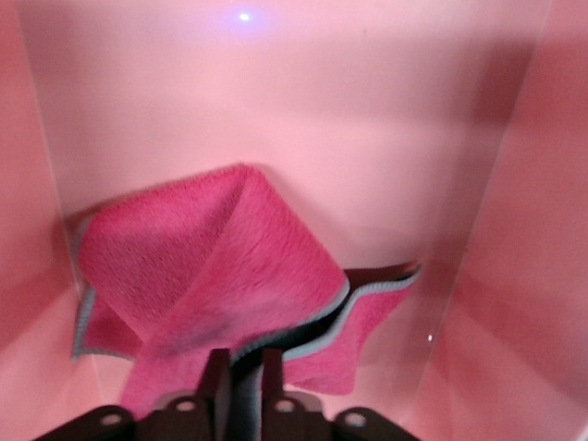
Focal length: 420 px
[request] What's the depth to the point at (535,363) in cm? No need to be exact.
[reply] 19 cm
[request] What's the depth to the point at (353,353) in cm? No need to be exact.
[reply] 20 cm
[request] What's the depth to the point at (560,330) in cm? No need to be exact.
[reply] 17 cm
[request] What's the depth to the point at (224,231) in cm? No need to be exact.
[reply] 18 cm
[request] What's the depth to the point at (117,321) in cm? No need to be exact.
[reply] 22 cm
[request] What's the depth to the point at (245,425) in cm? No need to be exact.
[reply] 15 cm
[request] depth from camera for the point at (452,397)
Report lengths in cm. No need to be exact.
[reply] 25 cm
